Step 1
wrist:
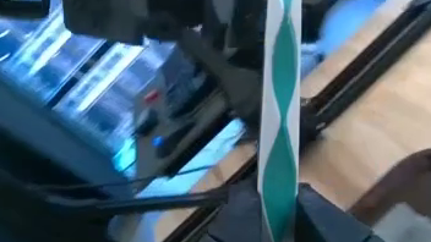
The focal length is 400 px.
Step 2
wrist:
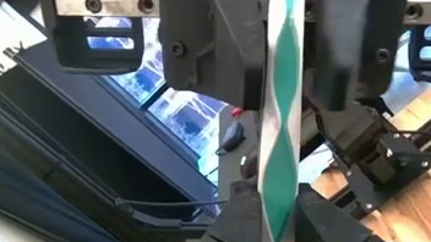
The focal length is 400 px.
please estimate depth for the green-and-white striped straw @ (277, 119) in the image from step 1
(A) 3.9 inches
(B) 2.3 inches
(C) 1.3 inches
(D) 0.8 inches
(A)
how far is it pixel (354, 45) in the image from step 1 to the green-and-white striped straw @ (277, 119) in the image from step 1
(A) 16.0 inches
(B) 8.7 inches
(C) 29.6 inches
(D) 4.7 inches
(C)
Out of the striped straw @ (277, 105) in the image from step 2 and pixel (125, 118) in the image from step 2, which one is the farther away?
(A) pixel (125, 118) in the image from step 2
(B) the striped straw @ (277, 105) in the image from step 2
(A)
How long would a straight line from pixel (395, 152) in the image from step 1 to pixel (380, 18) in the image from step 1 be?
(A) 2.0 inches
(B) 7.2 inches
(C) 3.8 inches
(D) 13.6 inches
(D)
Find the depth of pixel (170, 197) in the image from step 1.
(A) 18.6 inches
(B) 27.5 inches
(B)
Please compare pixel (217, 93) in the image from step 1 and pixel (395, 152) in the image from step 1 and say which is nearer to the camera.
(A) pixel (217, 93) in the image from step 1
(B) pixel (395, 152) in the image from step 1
(B)
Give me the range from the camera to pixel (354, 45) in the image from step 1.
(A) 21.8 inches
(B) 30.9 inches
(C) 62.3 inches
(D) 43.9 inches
(B)
